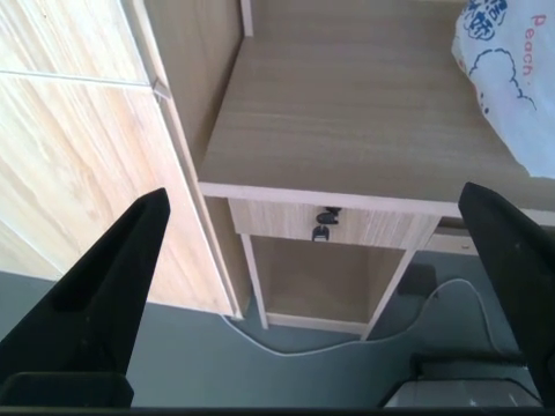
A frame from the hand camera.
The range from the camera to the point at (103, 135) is 50.1 cm.
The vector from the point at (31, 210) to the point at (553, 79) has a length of 83.8 cm.
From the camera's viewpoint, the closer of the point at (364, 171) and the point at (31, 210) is the point at (364, 171).
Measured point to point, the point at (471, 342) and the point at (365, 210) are 78.2 cm apart.
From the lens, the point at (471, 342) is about 105.7 cm away.
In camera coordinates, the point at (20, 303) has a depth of 116.4 cm.
